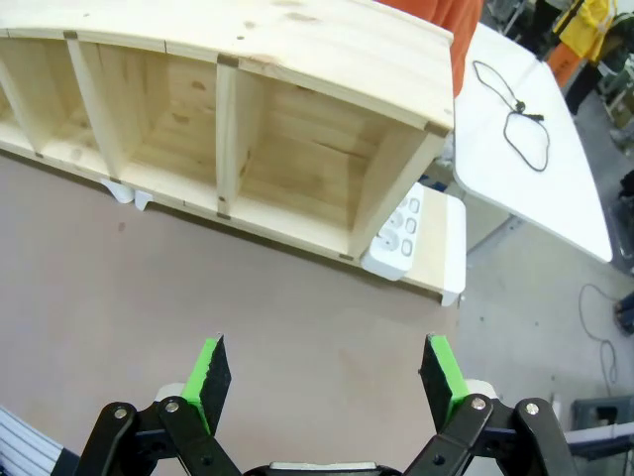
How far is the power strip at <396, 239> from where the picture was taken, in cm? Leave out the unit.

52.6

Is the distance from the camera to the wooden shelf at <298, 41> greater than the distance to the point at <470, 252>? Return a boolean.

false

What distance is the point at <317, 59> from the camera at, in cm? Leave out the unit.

28.6

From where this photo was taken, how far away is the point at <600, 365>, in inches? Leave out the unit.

66.2

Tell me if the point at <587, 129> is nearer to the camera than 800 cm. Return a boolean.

true

